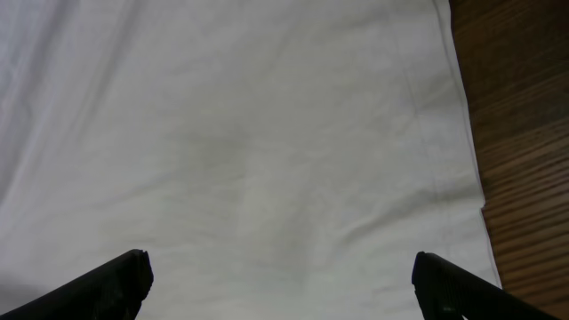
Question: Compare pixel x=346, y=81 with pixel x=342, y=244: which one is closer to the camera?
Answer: pixel x=346, y=81

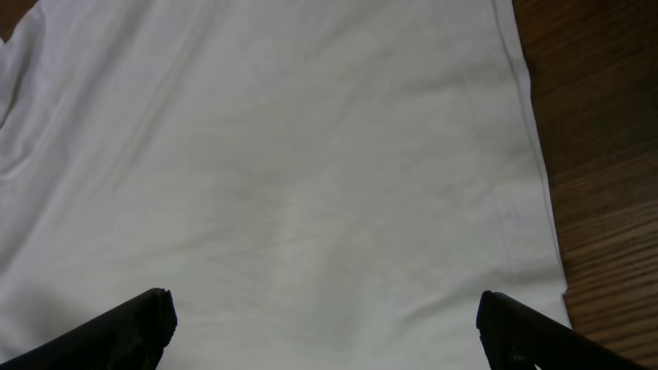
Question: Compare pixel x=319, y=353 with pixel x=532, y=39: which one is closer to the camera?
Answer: pixel x=532, y=39

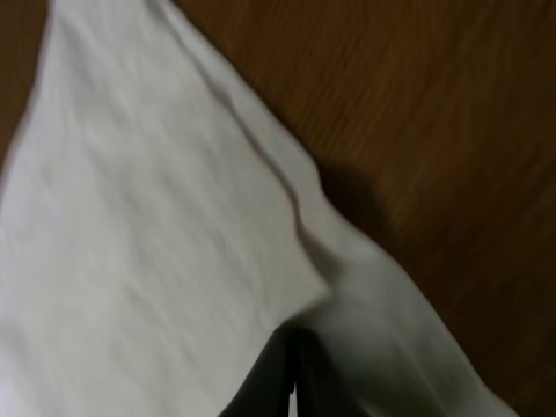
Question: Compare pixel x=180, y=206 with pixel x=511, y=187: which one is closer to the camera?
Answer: pixel x=511, y=187

